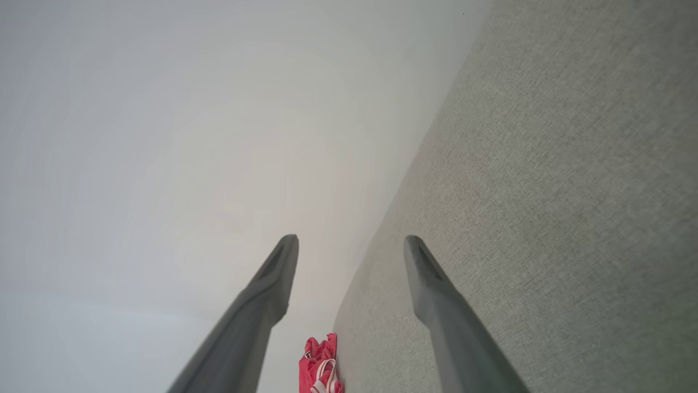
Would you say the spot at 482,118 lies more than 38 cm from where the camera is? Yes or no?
no
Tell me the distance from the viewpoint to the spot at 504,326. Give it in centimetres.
16.7
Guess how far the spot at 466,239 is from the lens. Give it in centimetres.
21.9
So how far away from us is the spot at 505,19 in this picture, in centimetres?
23.5
